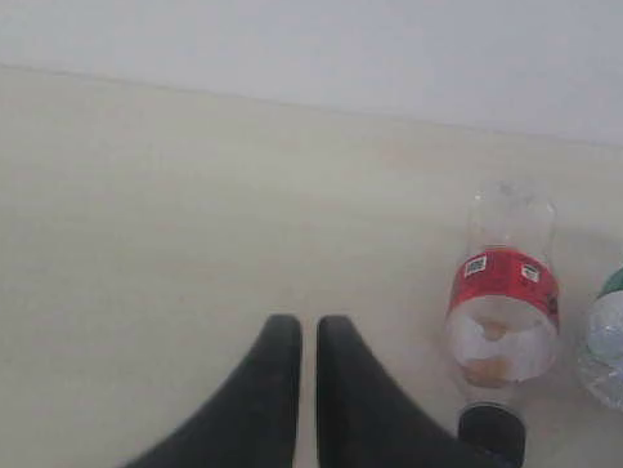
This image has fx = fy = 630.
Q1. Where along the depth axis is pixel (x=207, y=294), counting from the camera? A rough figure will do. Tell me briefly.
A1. Looking through the camera, pixel (x=207, y=294) is about 42cm away.

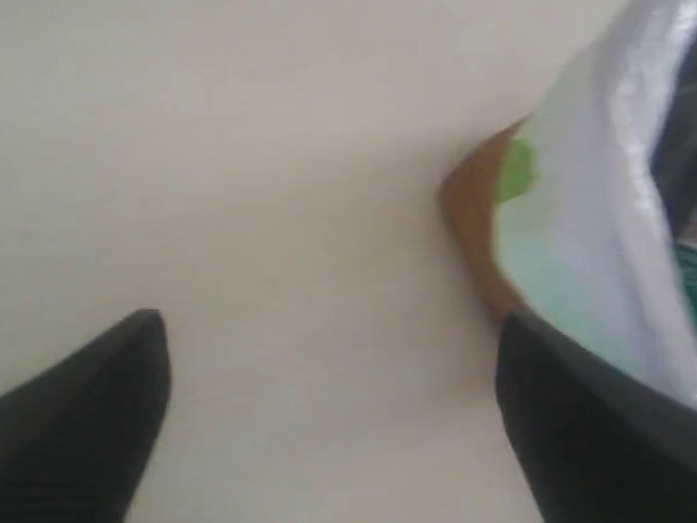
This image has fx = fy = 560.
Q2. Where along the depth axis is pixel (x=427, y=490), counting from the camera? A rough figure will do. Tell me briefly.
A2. Looking through the camera, pixel (x=427, y=490) is about 42cm away.

